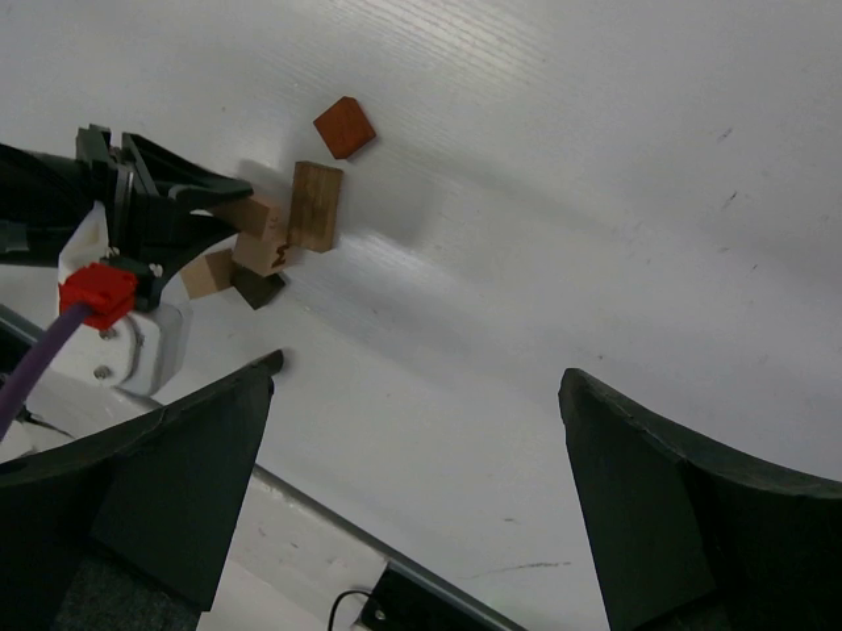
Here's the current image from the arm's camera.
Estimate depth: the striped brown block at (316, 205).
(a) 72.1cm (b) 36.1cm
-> b
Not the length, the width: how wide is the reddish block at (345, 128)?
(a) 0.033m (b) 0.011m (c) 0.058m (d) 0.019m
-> a
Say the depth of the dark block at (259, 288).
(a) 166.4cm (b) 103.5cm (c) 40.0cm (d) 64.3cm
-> c
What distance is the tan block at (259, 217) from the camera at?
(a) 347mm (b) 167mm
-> a
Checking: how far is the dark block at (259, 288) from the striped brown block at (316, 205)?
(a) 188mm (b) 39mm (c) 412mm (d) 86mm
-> d
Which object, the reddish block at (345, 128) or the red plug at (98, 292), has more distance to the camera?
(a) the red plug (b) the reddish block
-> b
